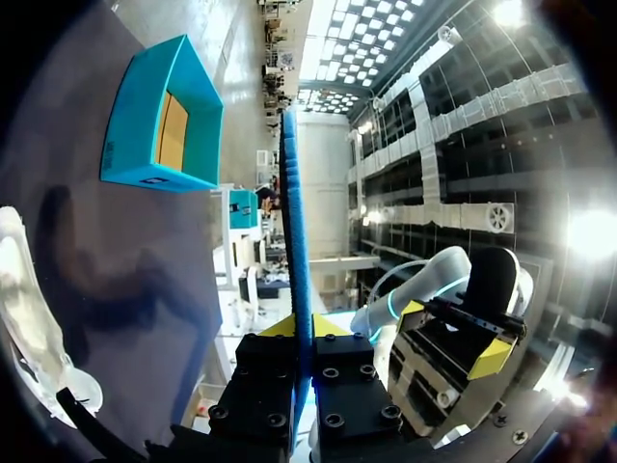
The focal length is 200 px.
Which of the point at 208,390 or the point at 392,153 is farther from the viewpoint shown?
the point at 392,153

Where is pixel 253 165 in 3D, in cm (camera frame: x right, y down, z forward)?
(-172.0, -227.1, 610.5)

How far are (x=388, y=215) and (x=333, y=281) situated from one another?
321.6 cm

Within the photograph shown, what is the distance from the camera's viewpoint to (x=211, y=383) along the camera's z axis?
2.014 m

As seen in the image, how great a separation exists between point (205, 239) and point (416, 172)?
6.266 metres

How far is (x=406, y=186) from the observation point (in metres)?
5.939

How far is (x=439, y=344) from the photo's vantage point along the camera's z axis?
3.771 m

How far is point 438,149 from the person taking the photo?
14.155 feet

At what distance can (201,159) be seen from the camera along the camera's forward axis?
1.828 feet

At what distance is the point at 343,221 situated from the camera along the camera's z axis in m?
8.264

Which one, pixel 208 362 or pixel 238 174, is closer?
pixel 208 362

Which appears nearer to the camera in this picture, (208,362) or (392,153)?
(208,362)

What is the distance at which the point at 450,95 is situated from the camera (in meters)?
3.360

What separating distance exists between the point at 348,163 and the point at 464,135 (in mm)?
5149

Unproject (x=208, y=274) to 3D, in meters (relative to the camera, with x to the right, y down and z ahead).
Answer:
(-0.438, 0.170, 0.827)

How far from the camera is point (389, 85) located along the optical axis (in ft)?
19.292

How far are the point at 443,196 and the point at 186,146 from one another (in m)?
5.612

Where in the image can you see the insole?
(296, 240)
